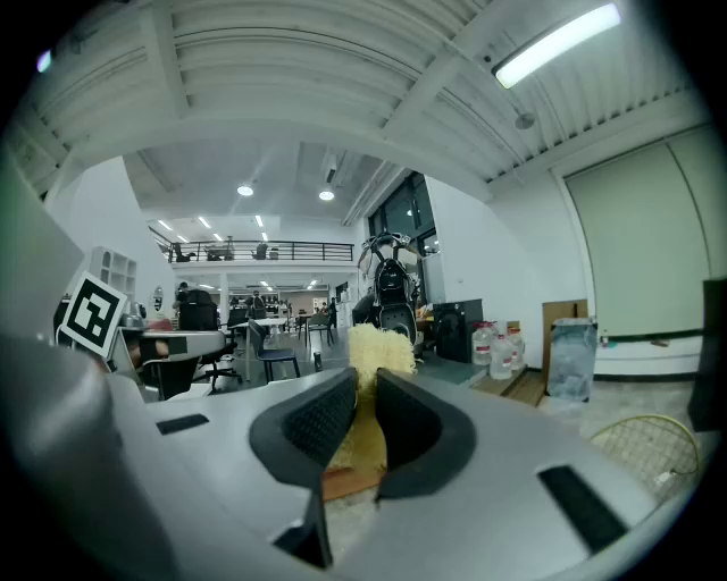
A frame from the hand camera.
<question>Give the depth of the spot at (x=424, y=199) relative to the camera. Use cm.</question>
<answer>374 centimetres, roughly.</answer>
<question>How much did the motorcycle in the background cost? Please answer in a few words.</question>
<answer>Can't tell from the photo.</answer>
<question>Estimate depth: the spot at (x=245, y=255). Use cm.</question>
<answer>508 centimetres.</answer>
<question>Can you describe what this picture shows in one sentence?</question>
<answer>A wide-angle view from a gripper holding a yellow, spongy-looking object in a large white workspace with desks, chairs, a motorcycle and an upper level with a railing.</answer>
<question>What depth would a depth sensor at the camera report for the yellow sponge at (x=378, y=352)? Use cm.</question>
<answer>Roughly 12 centimetres from the viewpoint.</answer>
<question>Is distance camera to the spot at (x=210, y=284) smaller than 1000 centimetres? Answer yes or no.</question>
<answer>yes</answer>
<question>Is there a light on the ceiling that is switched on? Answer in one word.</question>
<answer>Yes</answer>
